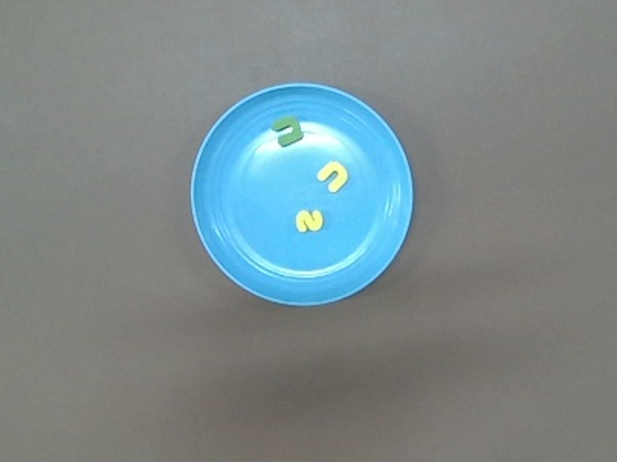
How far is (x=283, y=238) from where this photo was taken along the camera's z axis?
555 millimetres

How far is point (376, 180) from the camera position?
542 millimetres

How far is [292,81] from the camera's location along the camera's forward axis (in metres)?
0.544

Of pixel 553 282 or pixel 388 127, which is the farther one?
pixel 553 282

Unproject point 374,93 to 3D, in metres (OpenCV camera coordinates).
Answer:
(0.060, -0.122, 0.542)

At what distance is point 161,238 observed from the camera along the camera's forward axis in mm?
567

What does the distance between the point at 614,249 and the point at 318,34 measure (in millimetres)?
342

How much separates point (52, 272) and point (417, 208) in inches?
13.93

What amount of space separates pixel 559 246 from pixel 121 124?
424mm

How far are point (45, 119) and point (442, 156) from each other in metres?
0.364

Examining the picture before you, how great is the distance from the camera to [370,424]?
58.5cm

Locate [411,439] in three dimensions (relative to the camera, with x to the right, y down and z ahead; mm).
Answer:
(106, 214, 586)

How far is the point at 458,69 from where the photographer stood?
1.761 ft

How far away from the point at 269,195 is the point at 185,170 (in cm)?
8.2

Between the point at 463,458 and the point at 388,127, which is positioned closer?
the point at 388,127

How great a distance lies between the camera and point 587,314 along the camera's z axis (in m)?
0.562

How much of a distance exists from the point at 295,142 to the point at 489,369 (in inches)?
11.46

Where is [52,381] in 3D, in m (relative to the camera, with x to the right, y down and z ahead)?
(-0.257, 0.152, 0.591)

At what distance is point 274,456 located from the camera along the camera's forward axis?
59.3 centimetres

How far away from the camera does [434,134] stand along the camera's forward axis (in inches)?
21.46
